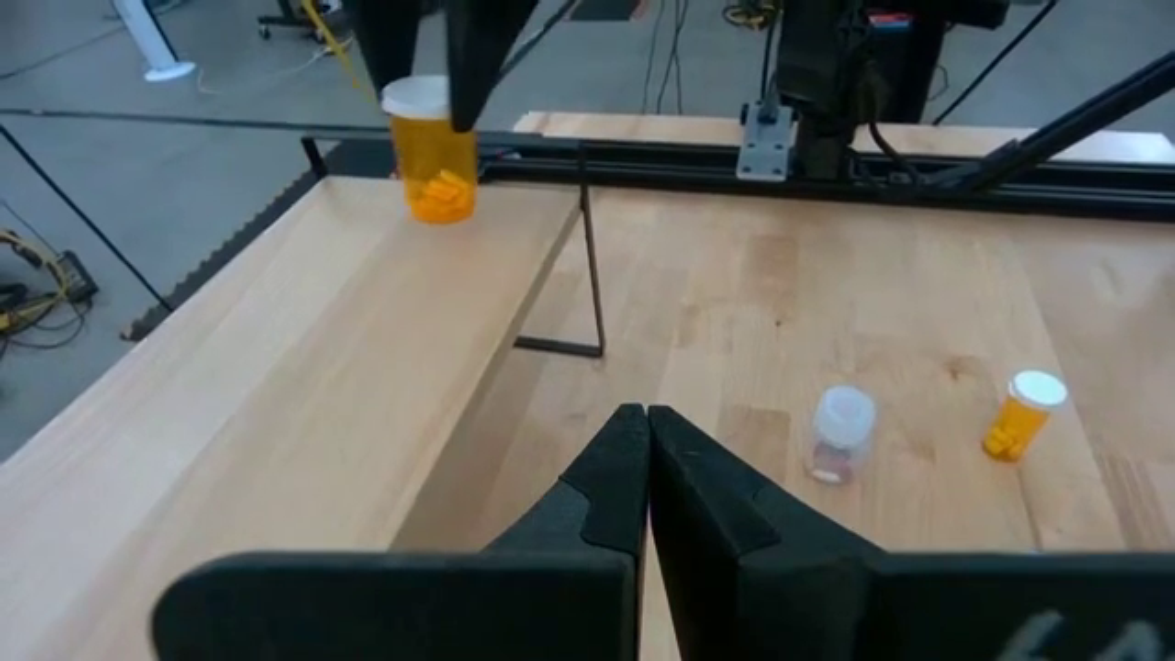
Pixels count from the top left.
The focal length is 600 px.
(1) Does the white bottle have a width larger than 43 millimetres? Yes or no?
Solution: no
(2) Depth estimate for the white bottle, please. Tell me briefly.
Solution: The white bottle sits about 348 millimetres away.
